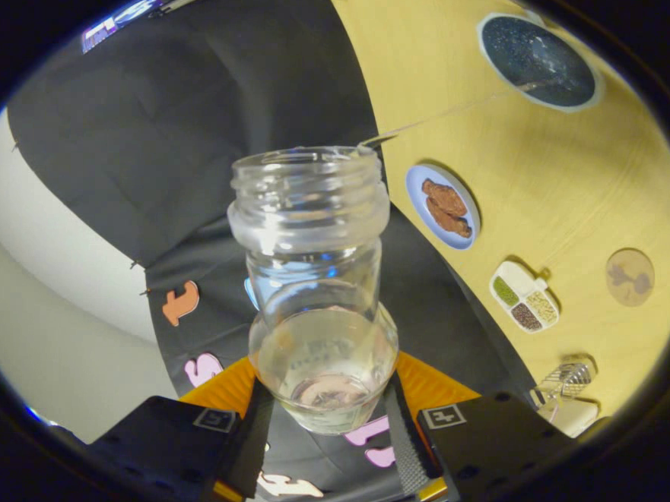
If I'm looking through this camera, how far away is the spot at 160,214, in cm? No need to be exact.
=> Roughly 91 cm from the viewpoint.
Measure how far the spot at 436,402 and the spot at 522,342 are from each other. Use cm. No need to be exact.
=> It's about 48 cm.
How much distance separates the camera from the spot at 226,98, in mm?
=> It's about 596 mm away.
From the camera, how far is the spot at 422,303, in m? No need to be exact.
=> Its depth is about 0.69 m.
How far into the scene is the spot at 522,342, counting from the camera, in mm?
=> Approximately 376 mm.
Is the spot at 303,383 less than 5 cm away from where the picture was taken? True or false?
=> false
